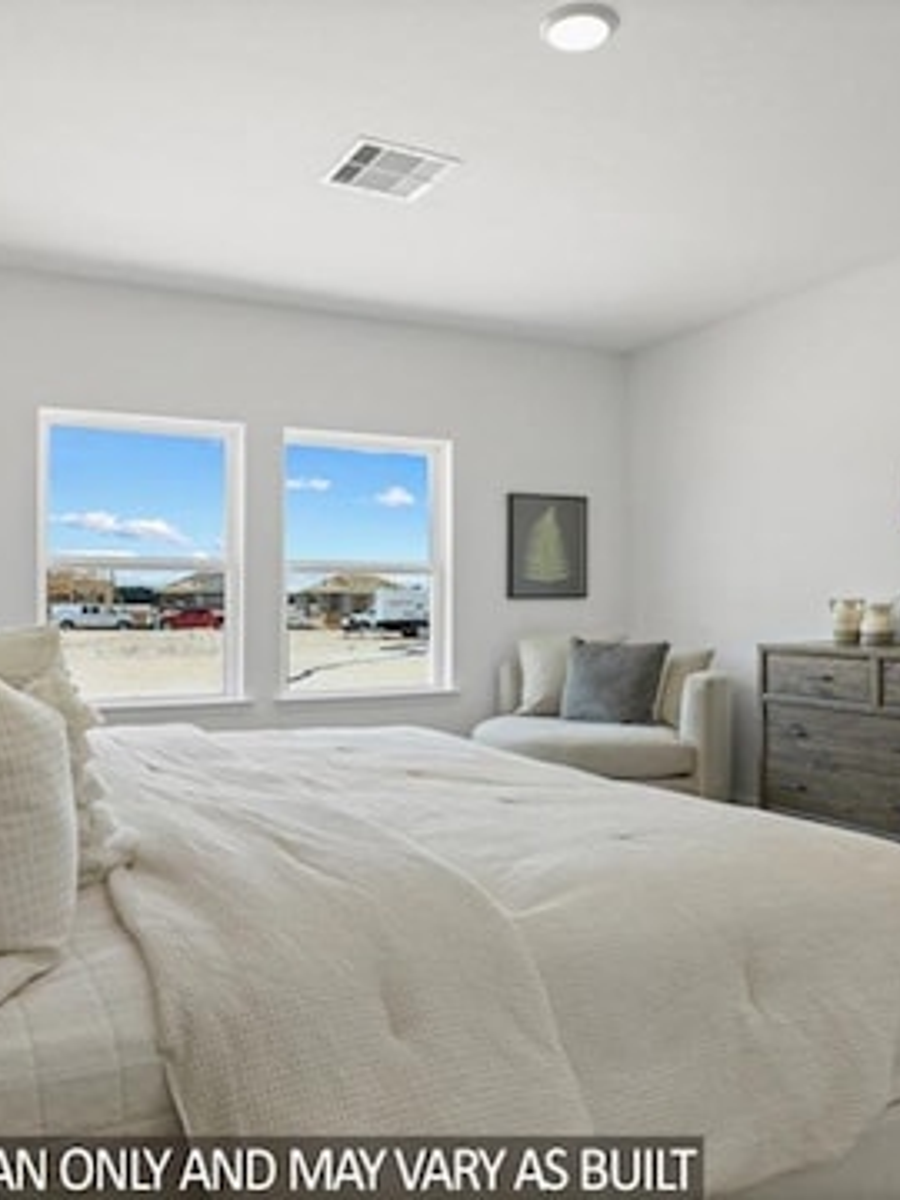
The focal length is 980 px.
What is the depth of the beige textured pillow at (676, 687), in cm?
474.2
